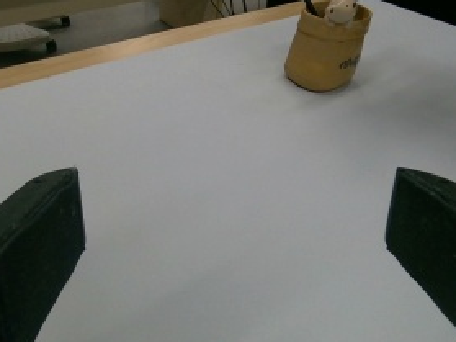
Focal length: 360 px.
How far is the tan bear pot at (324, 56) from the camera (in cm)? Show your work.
True size ≈ 7.3 cm
Opposite edges: (296, 34), (360, 55)
Size in the image = √((360 − 296)² + (55 − 34)²) = 67 px
Depth = focal length × true size / size in the image = 360 × 7.3 / 67 = 39.2 cm
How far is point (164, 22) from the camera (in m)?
2.19
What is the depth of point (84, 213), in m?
0.26
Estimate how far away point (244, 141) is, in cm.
33.2
